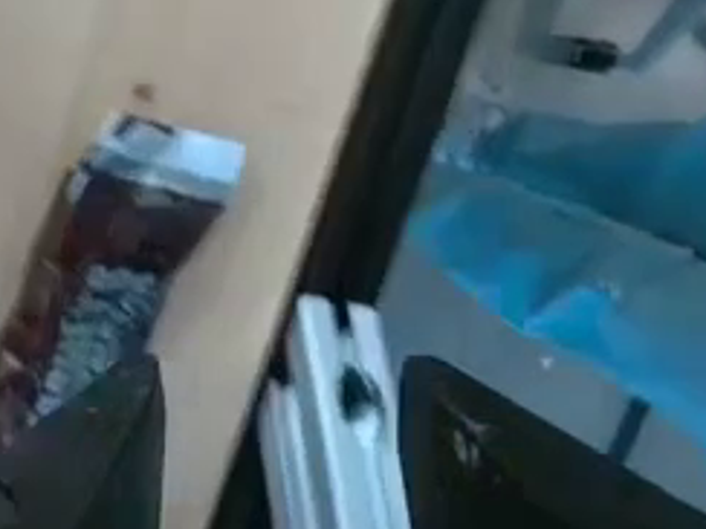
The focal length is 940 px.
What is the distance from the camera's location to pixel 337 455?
177 millimetres

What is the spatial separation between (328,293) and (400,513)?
0.04m

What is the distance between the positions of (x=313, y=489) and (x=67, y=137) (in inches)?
3.18

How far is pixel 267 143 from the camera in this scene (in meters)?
0.17

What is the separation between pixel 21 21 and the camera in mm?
133

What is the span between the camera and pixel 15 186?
14.1 cm

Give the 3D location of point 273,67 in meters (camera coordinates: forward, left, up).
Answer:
(0.162, 0.014, 0.034)

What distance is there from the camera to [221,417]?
0.18 meters

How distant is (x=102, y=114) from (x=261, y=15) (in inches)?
1.27

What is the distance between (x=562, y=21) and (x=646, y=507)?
1.39 meters

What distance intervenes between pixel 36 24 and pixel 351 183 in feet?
0.23

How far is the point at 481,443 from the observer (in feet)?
0.28

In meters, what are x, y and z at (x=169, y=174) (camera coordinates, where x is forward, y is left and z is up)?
(0.150, 0.030, 0.015)

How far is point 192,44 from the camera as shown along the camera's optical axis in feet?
0.49

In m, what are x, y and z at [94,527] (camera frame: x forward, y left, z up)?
(0.066, 0.019, -0.019)

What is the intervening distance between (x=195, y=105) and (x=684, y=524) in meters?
0.11

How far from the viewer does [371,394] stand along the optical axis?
0.19 m

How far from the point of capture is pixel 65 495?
0.07 m
